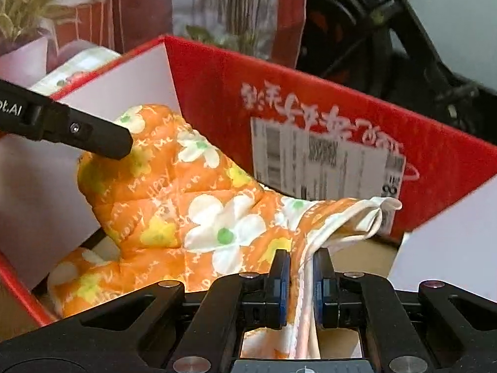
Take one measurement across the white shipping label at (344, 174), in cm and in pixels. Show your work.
Physical size ≈ 12.9 cm
Opposite edges: (252, 150), (400, 189)
Size in pixels = √((400 - 252)² + (189 - 150)²) = 153 px
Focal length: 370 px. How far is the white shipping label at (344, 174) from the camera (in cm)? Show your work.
Depth = focal length · physical size / size in pixels = 370 · 12.9 / 153 = 31.2 cm
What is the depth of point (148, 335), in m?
0.064
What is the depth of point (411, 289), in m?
0.218
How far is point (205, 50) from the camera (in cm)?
28.7
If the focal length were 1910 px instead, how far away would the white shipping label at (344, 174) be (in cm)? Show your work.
Depth = focal length · physical size / size in pixels = 1910 · 12.9 / 153 = 161.0 cm
